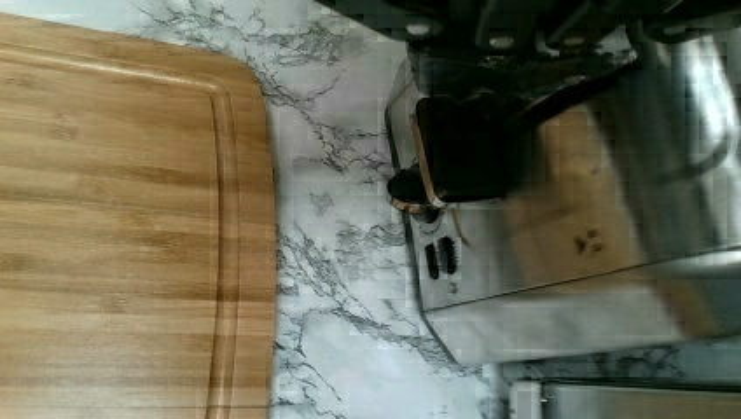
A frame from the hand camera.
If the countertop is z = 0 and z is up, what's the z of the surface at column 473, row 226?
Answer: It's 8.7 centimeters up.
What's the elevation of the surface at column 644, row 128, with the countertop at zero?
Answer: Its height is 16.7 centimeters.
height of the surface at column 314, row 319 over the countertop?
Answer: It's 0.0 centimeters up.
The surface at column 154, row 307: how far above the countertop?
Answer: It's 2.0 centimeters up.
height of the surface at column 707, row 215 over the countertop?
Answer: It's 17.3 centimeters up.
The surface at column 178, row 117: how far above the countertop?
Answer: Its height is 1.9 centimeters.
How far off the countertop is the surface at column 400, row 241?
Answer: It's 0.0 centimeters up.
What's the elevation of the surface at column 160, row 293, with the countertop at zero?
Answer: It's 2.0 centimeters up.
